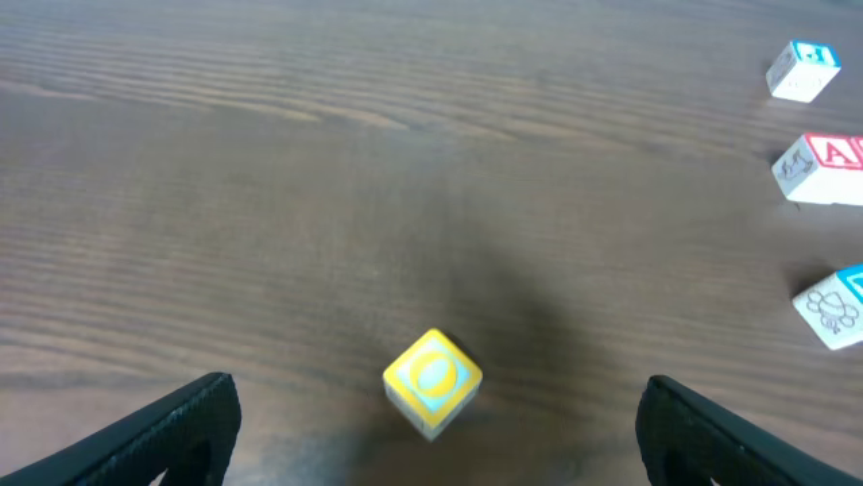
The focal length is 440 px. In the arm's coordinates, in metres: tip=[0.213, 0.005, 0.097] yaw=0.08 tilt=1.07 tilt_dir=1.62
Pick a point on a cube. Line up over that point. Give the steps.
Cube: at (433, 378)
Spot straight below the gripper: (419, 470)
Gap right in the image ≈ 0.004 m
Gap up in the image ≈ 0.030 m
Image right, in the arm's axes = (cos(yaw), sin(yaw)) = (cos(0.08), sin(0.08)) = (0.997, 0.080)
Image up, in the arm's axes = (-sin(yaw), cos(yaw)) = (-0.080, 0.997)
Move = gap right · image right + gap up · image up = 0.004 · (0.997, 0.080) + 0.030 · (-0.080, 0.997) = (0.002, 0.030) m
Target = tip + move = (0.213, 0.005) + (0.002, 0.030) = (0.215, 0.035) m
Distance to move = √(0.002² + 0.030²) = 0.030 m
Lined up before the move (within 0.02 m)? 0.030 ≥ 0.02, so no
